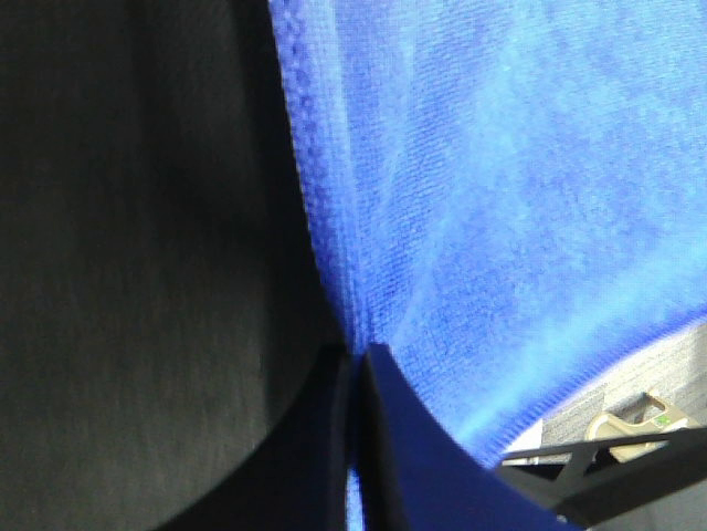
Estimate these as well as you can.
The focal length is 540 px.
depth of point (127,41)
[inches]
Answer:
4.6 in
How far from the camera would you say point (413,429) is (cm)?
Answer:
8.3 cm
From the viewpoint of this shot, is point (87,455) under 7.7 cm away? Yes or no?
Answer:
No
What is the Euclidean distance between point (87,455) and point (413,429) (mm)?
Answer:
97 mm
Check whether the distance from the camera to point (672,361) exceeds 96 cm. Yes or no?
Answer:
Yes
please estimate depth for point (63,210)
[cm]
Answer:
11.9 cm
